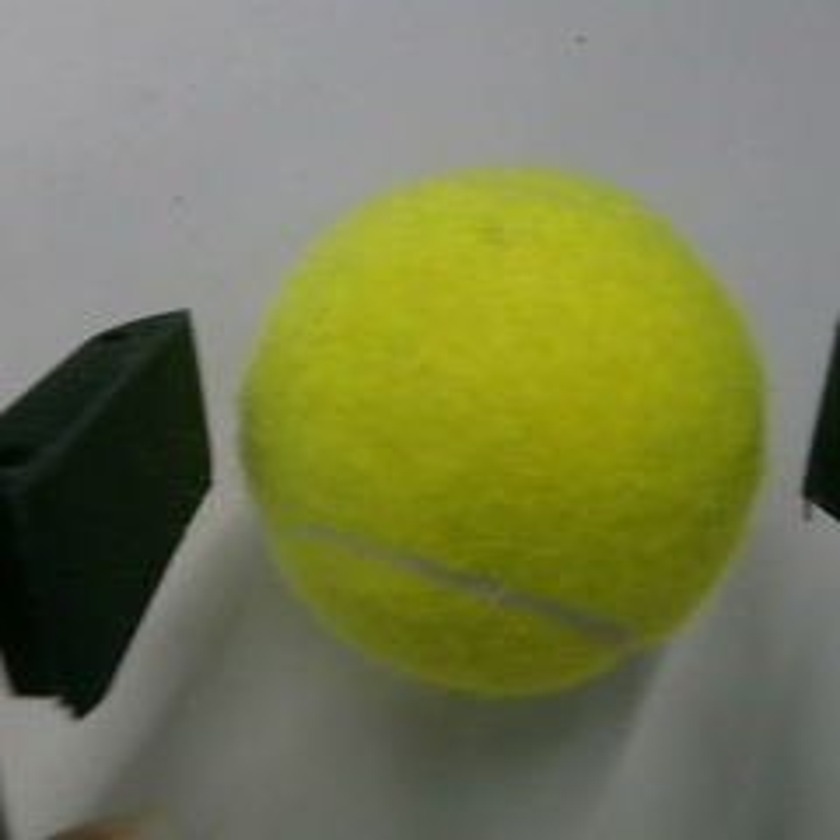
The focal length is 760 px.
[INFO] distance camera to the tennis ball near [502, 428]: 7.1 cm
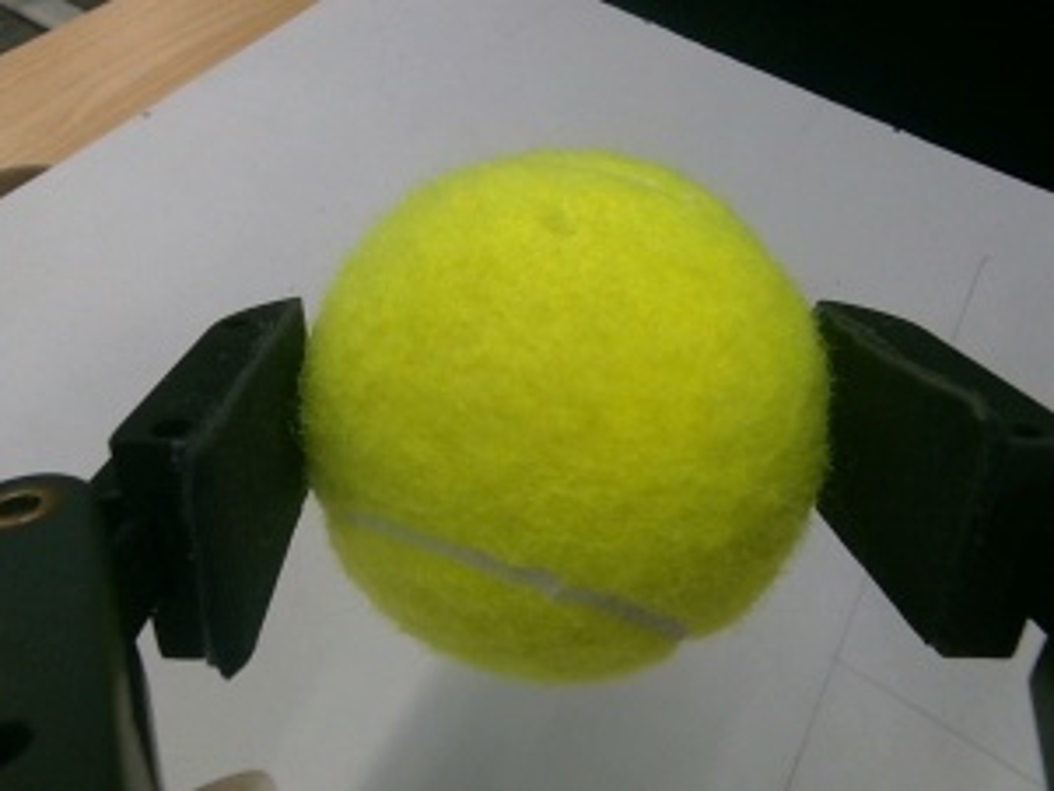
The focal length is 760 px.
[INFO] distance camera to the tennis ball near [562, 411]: 8.5 cm
